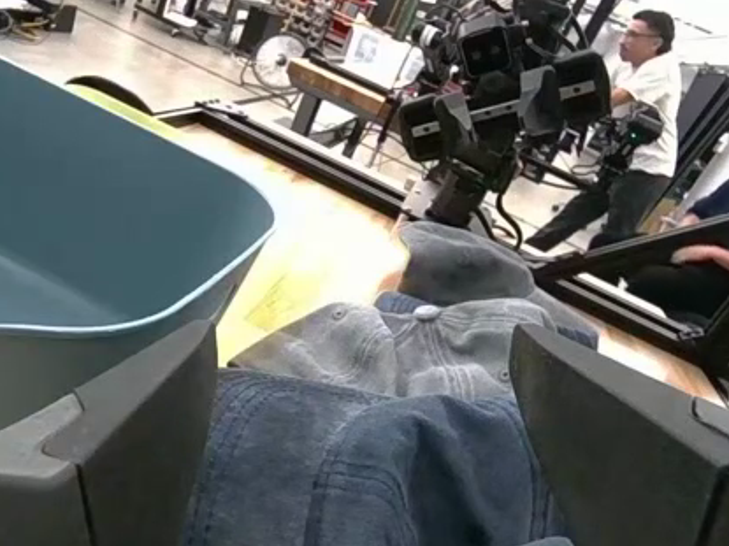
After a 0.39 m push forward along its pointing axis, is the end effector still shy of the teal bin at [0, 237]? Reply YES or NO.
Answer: NO
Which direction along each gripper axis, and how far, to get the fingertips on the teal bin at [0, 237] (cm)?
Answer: It's 21.2 cm to the left, 5.5 cm down and 23.8 cm forward.
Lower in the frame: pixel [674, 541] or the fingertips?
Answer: In the frame, pixel [674, 541] appears lower than the fingertips.
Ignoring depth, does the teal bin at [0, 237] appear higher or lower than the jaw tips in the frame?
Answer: The teal bin at [0, 237] is higher in the frame.
